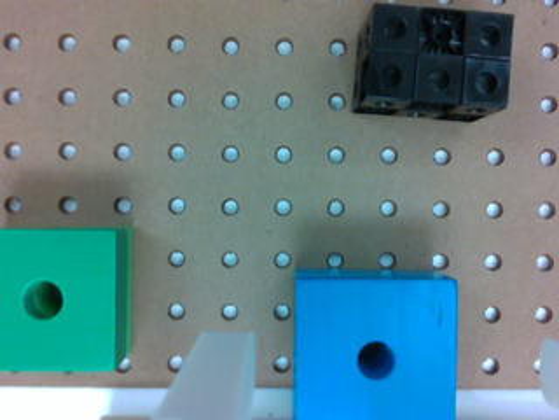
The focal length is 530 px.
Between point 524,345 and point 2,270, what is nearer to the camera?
point 2,270

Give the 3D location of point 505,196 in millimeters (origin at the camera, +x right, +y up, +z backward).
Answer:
(108, 6, -260)

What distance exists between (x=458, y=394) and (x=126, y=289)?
16.7 cm

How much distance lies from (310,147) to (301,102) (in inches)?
0.87

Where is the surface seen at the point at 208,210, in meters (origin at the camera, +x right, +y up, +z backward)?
(-0.034, -0.001, -0.256)

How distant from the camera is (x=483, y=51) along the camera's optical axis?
0.722ft

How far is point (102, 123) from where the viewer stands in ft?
0.833

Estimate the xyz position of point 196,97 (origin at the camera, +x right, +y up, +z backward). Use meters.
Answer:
(-0.040, 0.053, -0.254)

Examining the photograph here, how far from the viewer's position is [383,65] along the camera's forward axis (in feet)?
0.718

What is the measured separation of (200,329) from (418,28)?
0.546ft

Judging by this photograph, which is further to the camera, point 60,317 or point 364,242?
point 364,242

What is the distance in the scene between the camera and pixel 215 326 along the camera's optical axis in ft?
0.847

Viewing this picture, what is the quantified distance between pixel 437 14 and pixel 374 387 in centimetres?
15.8

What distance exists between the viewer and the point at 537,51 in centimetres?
25.9

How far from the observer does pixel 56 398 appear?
0.845 ft

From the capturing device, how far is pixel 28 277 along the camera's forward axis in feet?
0.740

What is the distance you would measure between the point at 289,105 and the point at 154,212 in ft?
0.269

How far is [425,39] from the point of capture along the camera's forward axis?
222 mm

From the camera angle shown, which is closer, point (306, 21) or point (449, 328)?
point (449, 328)

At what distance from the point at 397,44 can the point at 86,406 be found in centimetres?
21.7

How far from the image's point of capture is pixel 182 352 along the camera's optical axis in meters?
0.258
